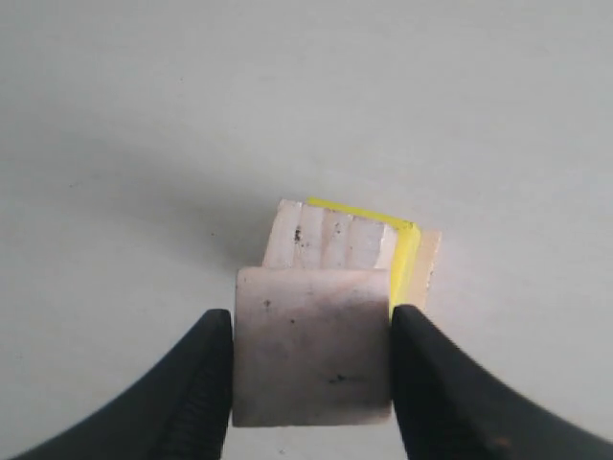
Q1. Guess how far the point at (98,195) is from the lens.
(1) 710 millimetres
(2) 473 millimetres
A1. 2

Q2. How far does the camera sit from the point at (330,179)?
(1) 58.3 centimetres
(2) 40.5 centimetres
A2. 2

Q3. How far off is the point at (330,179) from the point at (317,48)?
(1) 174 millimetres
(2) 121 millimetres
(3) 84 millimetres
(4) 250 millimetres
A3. 2

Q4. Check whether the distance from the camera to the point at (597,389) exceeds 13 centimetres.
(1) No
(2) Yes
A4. 2

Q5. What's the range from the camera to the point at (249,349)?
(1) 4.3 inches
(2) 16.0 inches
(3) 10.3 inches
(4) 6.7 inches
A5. 1

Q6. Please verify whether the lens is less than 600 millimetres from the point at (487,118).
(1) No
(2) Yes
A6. 2

